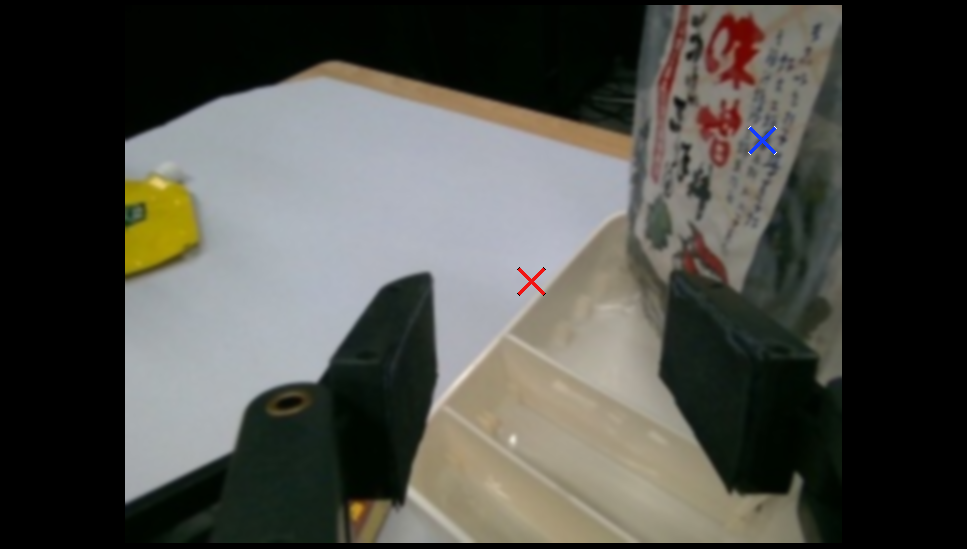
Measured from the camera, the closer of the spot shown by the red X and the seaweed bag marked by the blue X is the seaweed bag marked by the blue X.
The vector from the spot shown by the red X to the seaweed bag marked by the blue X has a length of 0.212 metres.
